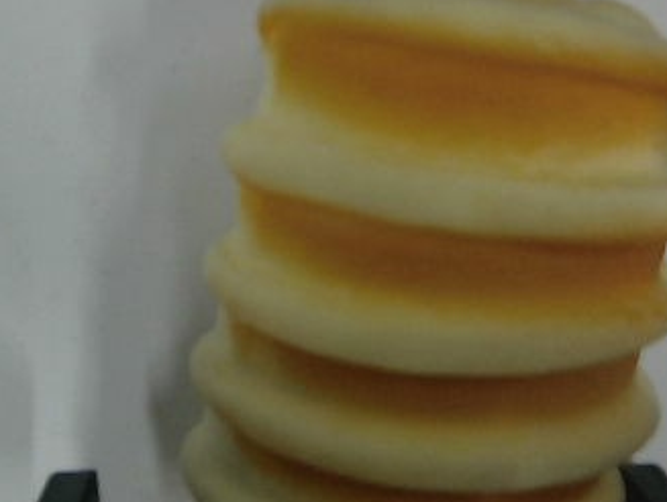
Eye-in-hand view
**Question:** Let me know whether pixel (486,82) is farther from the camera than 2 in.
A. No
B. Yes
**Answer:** B

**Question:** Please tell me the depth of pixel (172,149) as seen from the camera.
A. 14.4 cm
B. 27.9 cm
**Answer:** A

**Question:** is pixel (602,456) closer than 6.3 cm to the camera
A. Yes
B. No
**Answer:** B

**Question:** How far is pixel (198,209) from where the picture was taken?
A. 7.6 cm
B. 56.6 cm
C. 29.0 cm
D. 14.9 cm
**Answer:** D

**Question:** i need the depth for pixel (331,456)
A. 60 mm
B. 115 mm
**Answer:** B

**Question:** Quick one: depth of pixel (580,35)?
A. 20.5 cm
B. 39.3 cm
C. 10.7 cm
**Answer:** C

